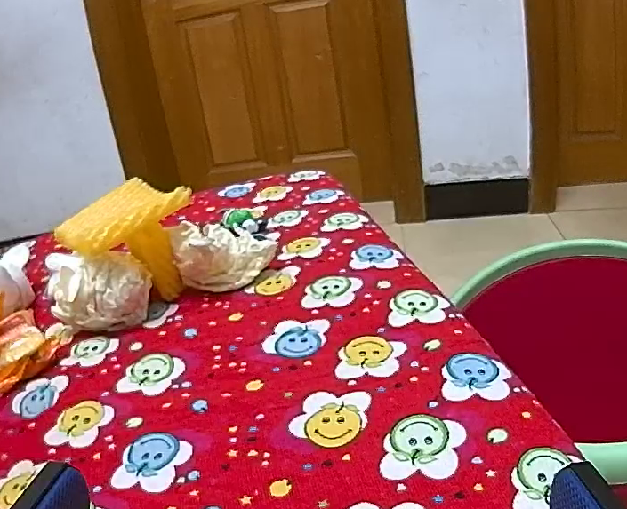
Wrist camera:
Is the gap between the camera and the surface at [260, 218] smaller than 0.6 m? Yes or no? -> yes
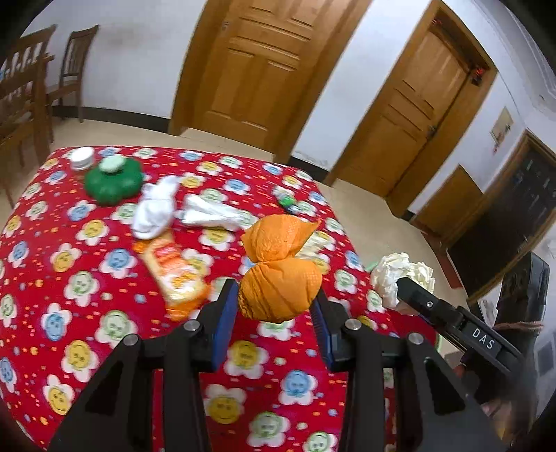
Is the gap between the camera and the surface at [296, 111] smaller than 3 m? Yes or no? -> yes
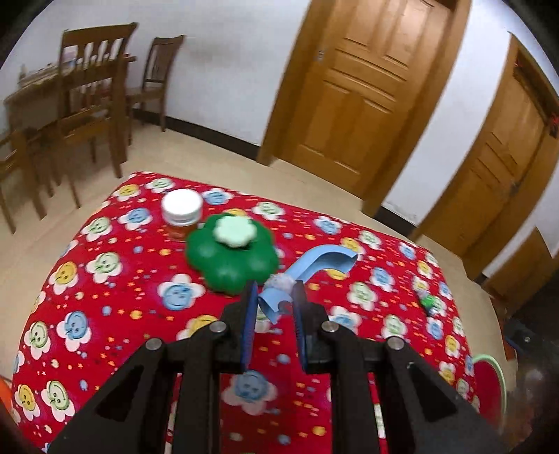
Is the gap between the camera and the surface at [137, 164] smaller than 1.9 m? Yes or no? -> yes
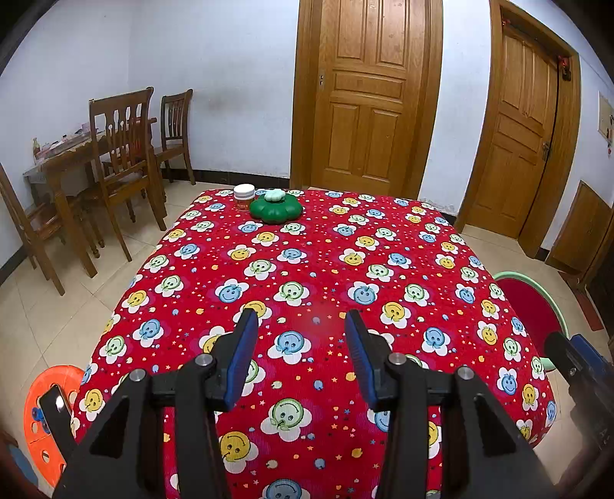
Is the gap between the camera and the surface at [477, 110] smaller than 0.74 m? Yes or no? -> no
